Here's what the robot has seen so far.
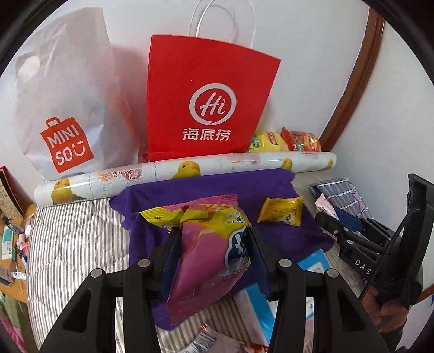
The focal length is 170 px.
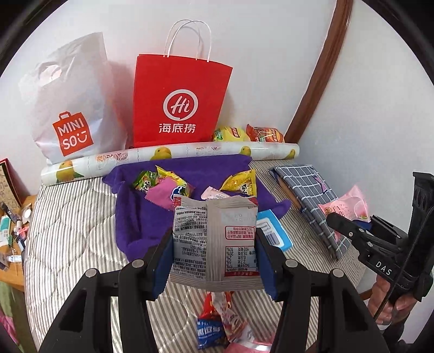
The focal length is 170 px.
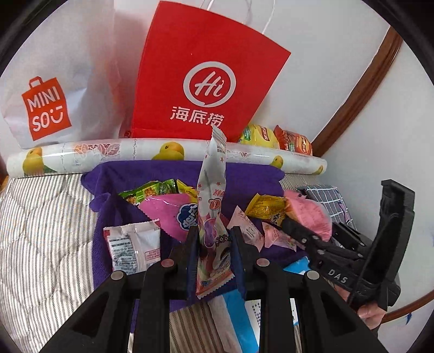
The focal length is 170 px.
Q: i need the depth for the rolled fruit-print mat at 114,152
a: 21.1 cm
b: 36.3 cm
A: a
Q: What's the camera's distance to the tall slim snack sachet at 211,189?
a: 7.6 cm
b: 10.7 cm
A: b
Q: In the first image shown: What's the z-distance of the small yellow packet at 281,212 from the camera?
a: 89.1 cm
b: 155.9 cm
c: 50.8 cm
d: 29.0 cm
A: d
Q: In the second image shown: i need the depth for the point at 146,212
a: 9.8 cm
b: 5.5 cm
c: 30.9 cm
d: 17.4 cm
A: c
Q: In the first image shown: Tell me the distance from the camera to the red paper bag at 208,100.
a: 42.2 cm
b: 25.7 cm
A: b
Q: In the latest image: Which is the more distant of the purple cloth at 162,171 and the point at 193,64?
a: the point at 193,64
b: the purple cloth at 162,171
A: b
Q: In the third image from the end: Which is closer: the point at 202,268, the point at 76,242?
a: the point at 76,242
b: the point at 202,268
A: b
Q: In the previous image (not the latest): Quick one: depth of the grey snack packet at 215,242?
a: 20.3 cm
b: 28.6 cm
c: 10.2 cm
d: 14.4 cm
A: c
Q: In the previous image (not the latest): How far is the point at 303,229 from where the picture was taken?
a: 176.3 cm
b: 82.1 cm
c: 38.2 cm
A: c
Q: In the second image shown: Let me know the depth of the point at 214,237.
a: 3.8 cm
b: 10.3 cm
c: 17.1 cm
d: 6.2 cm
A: b
